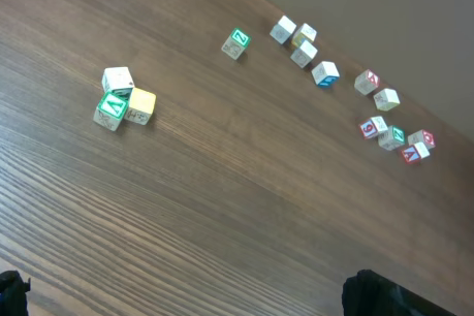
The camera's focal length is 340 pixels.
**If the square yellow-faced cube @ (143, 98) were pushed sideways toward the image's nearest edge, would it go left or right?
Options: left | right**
left

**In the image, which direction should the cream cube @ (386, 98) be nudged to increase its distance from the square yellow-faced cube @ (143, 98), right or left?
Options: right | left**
right

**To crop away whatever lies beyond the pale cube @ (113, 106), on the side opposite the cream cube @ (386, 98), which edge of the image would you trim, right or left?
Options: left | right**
left

